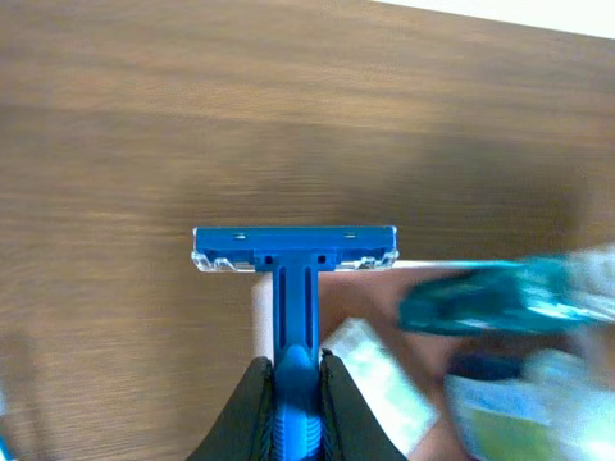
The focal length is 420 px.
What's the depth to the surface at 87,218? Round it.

11 inches

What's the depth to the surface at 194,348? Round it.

11 inches

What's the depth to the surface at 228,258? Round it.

4 inches

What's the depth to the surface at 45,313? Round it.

10 inches

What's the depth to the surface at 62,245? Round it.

11 inches

